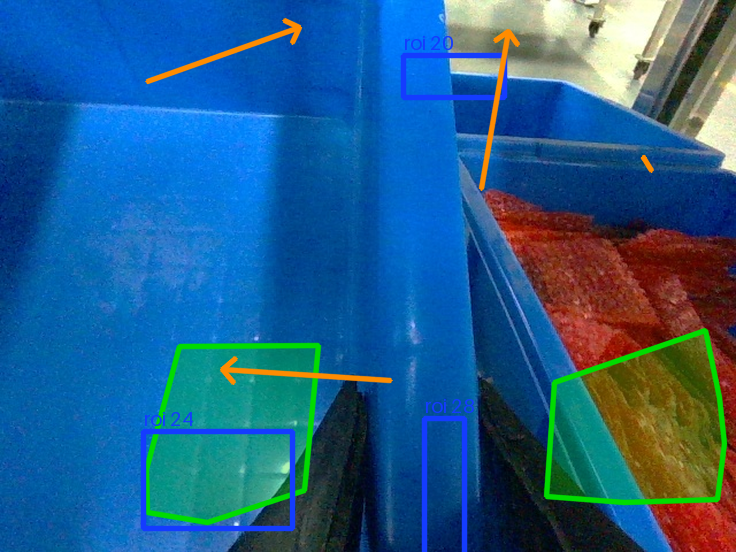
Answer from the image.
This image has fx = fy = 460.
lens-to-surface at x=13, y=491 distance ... 20 cm
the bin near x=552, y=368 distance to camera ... 22 cm
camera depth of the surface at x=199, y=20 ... 23 cm
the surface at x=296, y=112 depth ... 29 cm
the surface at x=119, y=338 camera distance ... 23 cm
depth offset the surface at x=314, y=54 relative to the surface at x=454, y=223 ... 16 cm
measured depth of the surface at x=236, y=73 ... 26 cm
